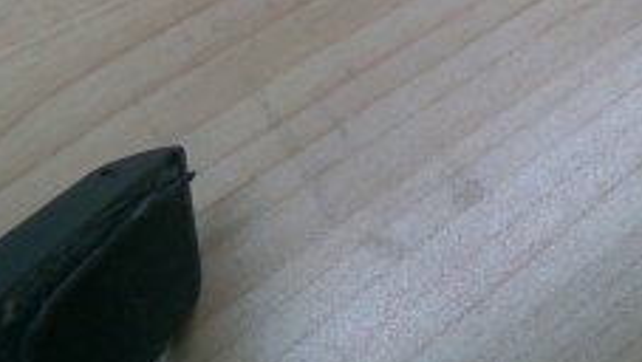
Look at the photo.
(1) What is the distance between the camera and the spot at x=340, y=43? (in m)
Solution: 0.118 meters.
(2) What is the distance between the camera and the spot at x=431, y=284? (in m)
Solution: 0.100 meters.
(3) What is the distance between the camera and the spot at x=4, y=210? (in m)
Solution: 0.119 meters.
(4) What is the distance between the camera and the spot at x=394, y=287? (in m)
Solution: 0.100 meters.
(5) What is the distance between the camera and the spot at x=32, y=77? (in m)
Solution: 0.127 meters.
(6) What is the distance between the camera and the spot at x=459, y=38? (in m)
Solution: 0.114 meters.
